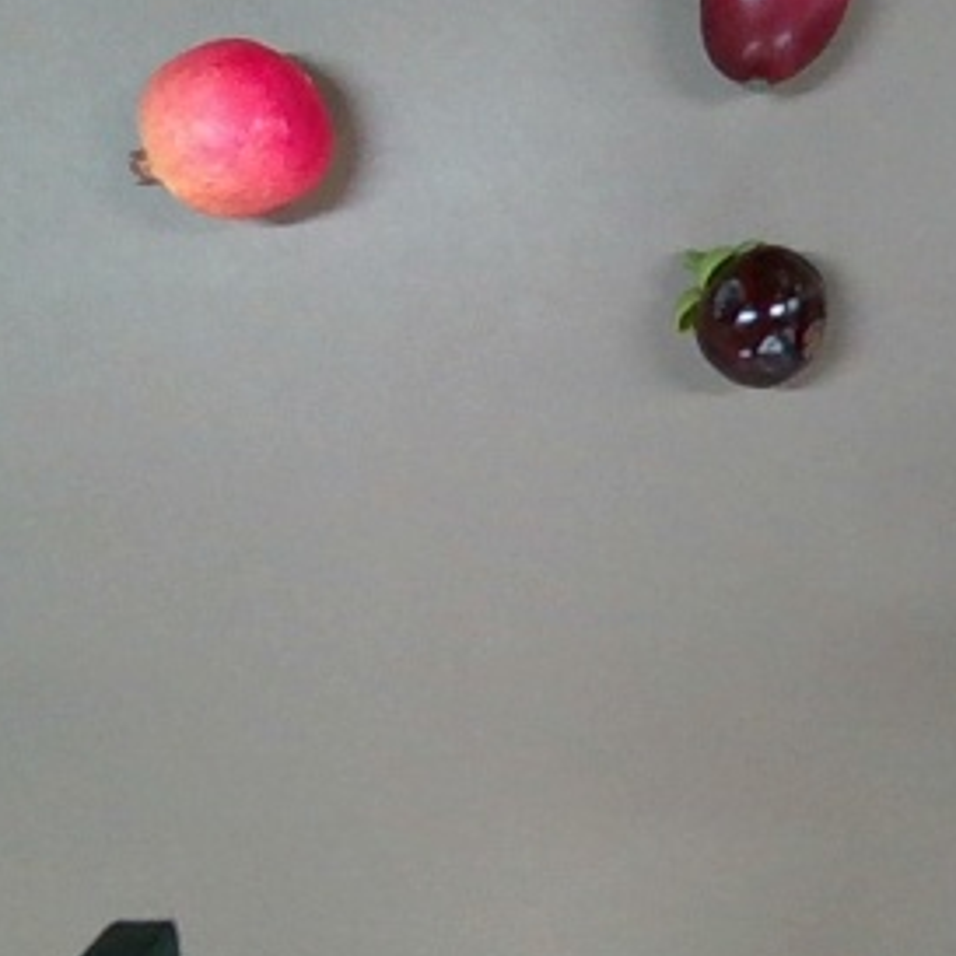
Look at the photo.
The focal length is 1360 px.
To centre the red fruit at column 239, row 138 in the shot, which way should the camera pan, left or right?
Left.
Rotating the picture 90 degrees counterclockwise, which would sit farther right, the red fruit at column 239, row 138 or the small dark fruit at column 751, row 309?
The small dark fruit.
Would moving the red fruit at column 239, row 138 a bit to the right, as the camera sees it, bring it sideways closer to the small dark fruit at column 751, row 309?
Yes.
